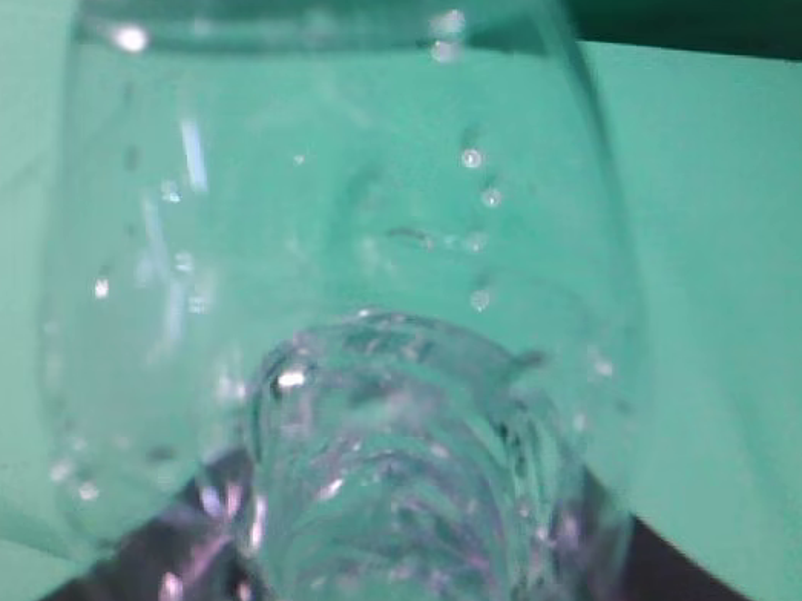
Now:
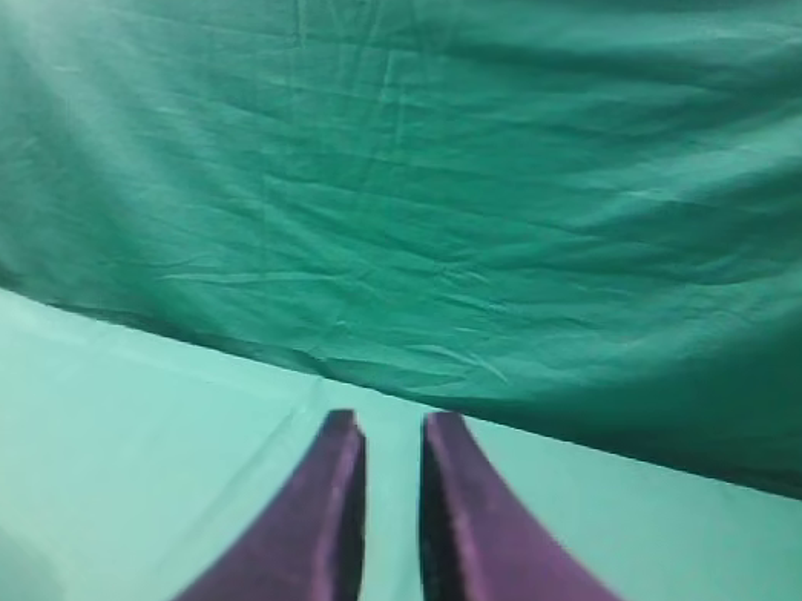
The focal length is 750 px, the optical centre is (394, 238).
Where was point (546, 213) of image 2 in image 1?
out of view
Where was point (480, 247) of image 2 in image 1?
out of view
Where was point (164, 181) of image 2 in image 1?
out of view
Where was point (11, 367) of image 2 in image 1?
out of view
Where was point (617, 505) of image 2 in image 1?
[675, 116]
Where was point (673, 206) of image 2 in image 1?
out of view
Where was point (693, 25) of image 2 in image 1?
out of view
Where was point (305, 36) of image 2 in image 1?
out of view
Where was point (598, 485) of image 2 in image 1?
[646, 97]
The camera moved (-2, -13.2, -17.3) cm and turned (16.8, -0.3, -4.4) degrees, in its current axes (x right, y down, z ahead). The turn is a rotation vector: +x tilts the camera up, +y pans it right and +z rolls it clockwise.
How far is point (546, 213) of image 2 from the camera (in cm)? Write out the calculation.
Same point in image 1: out of view, so can't triangulate
Depth by eye: about 58.2 cm
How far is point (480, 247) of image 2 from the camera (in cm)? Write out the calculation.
Same point in image 1: out of view, so can't triangulate
Depth by eye: about 61.6 cm
